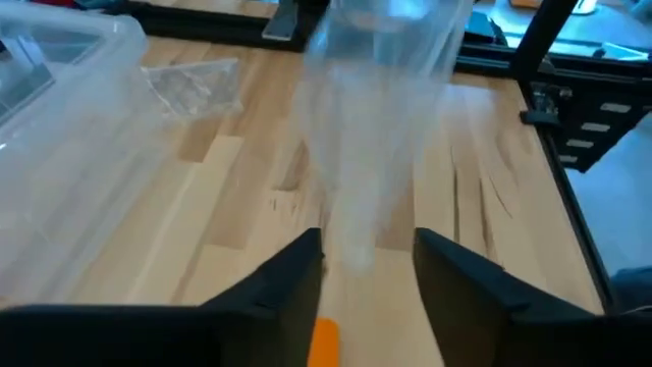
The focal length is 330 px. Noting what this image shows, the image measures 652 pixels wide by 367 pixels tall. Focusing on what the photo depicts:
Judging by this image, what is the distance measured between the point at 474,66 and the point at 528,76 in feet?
0.30

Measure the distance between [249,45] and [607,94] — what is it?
61.7cm

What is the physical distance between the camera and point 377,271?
1.100ft

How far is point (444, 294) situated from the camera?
7.9 cm

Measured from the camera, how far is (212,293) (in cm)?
31.3

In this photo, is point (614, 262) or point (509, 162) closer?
point (509, 162)

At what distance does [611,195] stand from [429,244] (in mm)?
1793

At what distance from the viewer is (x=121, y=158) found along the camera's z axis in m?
0.41

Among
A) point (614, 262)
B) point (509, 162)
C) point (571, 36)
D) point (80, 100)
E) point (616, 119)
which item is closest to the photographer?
point (80, 100)

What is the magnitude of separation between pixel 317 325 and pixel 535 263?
24.5 cm

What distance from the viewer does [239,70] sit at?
0.54m

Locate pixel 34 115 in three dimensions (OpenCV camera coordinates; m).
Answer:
(-0.218, -0.053, 0.241)

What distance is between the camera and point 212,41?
0.59 meters

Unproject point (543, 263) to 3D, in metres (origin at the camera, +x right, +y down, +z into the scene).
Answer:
(0.229, 0.082, 0.349)

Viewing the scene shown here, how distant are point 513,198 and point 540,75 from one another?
0.28 m

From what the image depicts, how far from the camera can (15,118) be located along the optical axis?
0.763ft

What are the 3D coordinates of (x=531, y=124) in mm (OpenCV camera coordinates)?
(302, -93, 489)

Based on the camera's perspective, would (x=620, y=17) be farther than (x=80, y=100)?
Yes

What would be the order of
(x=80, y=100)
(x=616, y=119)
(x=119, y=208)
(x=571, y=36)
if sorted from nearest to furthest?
(x=80, y=100), (x=119, y=208), (x=616, y=119), (x=571, y=36)

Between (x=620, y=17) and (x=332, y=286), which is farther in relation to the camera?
(x=620, y=17)

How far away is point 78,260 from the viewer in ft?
1.07

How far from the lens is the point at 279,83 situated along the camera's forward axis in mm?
522

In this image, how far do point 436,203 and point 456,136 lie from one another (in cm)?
13.0
